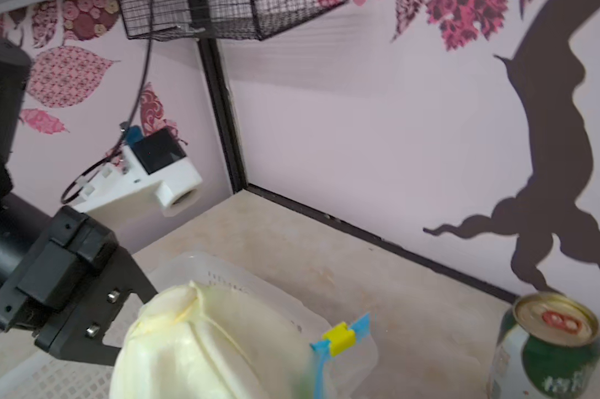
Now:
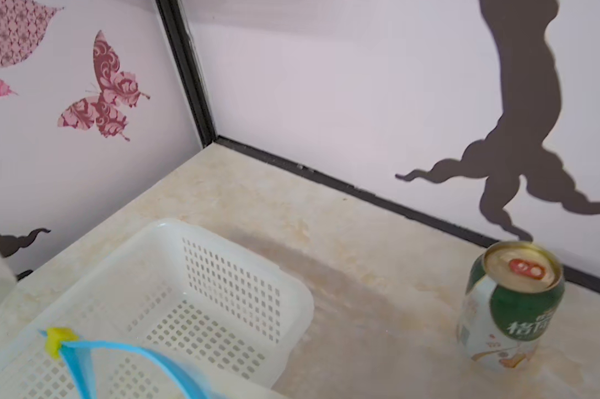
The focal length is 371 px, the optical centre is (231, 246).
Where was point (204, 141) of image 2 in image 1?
[235, 188]
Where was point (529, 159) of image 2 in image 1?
[562, 218]
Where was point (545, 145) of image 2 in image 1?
[579, 204]
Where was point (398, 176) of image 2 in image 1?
[426, 230]
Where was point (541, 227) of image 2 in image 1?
[576, 289]
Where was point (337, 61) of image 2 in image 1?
[368, 117]
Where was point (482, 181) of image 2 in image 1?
[513, 238]
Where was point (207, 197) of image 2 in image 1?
[234, 238]
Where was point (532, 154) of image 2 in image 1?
[565, 212]
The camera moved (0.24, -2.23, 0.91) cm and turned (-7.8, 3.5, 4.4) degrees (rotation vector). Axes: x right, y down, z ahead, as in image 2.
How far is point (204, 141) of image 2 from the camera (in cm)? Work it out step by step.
In image 1: (235, 188)
Lens distortion: small, but non-square pixels can throw off triangulation
Depth ≈ 86.4 cm
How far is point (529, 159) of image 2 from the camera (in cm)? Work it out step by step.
In image 1: (562, 218)
Lens distortion: small, but non-square pixels can throw off triangulation
Depth ≈ 42.0 cm
